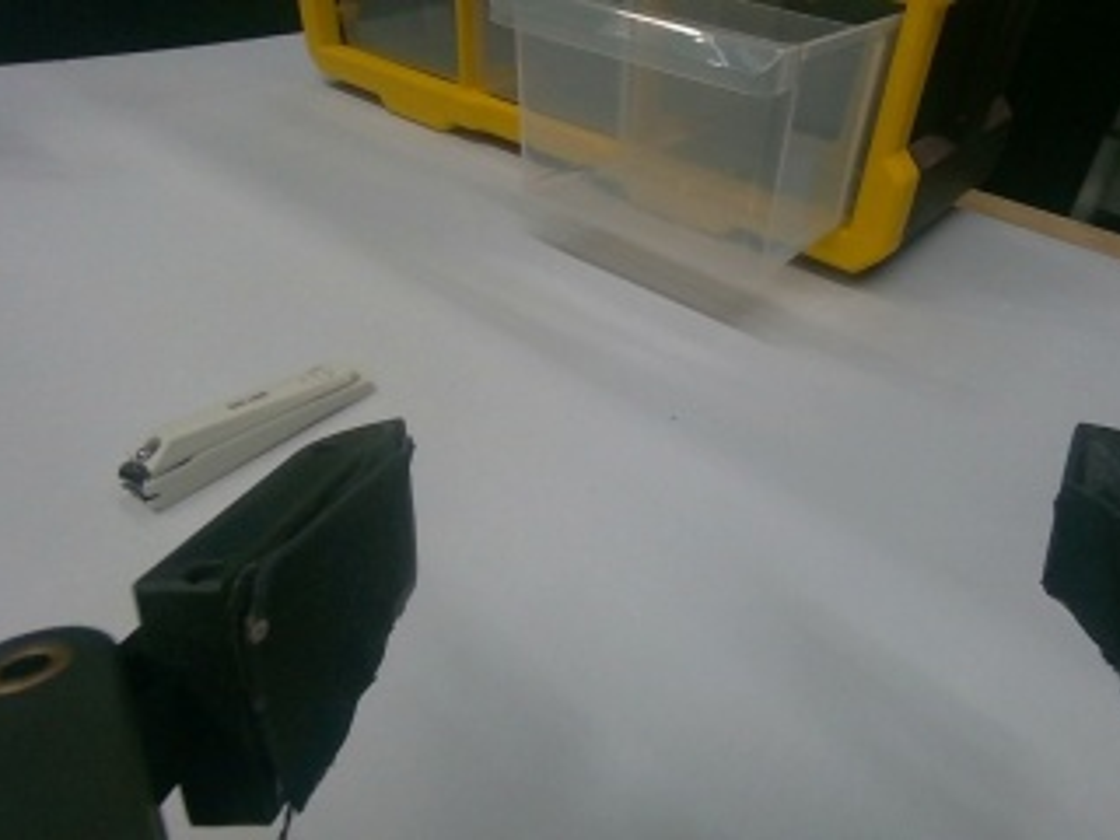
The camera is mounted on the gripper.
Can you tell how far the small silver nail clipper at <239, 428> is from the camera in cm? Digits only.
20.9
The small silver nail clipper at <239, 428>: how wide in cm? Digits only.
1.5
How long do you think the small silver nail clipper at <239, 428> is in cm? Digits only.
6.8
